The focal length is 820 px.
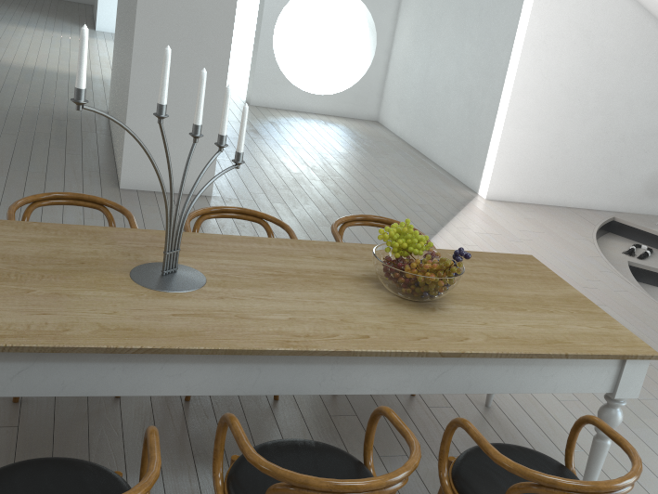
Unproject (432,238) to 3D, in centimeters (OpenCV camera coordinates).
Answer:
(83, -7, 660)

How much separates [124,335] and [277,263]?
889 millimetres

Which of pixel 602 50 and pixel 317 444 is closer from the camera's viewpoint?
pixel 317 444

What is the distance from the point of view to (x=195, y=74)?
6259 mm

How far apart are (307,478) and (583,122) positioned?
267 inches

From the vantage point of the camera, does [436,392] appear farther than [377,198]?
No

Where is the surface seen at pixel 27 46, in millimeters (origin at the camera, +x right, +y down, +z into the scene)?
(-4141, -2756, 11621)

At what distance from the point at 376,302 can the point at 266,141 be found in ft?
19.5

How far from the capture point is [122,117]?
6600 mm

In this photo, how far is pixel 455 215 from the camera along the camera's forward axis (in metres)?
7.34

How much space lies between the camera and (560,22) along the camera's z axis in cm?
762

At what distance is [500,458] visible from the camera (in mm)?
2356

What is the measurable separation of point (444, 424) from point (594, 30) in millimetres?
5244

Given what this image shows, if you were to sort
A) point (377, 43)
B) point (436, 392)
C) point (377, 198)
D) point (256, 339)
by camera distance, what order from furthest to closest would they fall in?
point (377, 43), point (377, 198), point (436, 392), point (256, 339)

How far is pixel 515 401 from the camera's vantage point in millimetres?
4212

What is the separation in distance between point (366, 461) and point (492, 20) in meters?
6.45

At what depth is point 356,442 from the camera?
3.62 m

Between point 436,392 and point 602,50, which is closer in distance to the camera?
point 436,392

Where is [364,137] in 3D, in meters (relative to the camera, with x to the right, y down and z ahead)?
(0.43, -1.31, 9.88)

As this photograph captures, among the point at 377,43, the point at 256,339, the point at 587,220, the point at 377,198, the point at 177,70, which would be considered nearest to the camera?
the point at 256,339

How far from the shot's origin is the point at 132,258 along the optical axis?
121 inches

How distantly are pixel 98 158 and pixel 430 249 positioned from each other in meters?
4.57

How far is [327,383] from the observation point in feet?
8.94
